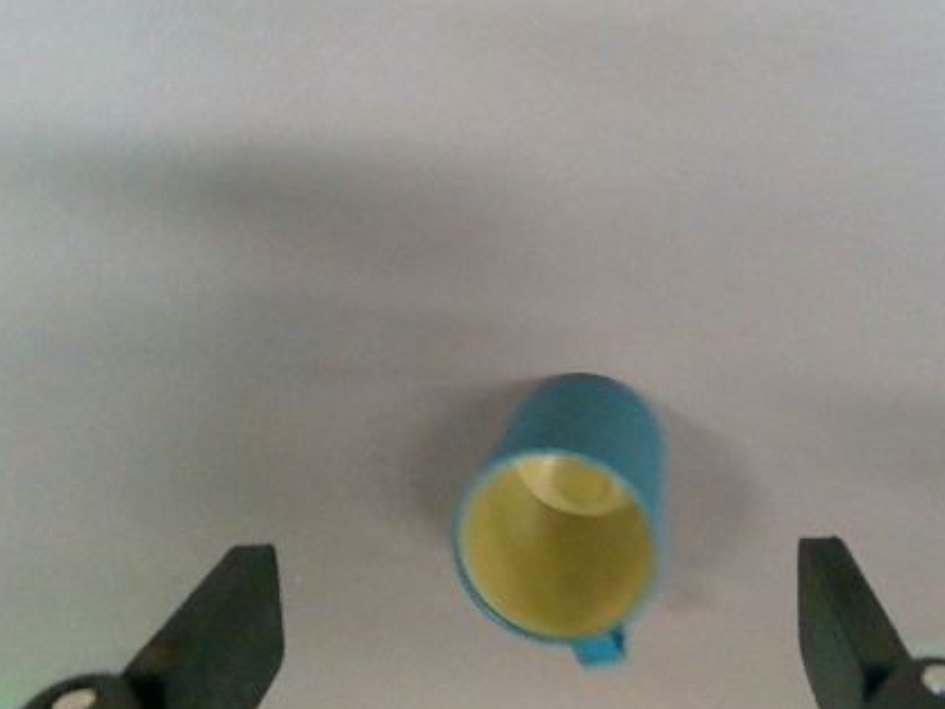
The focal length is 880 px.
[request] How far to go forward till I'm level with the cup at column 559, row 512? Tell me briefly.
[reply] The cup at column 559, row 512: 24.5 cm.
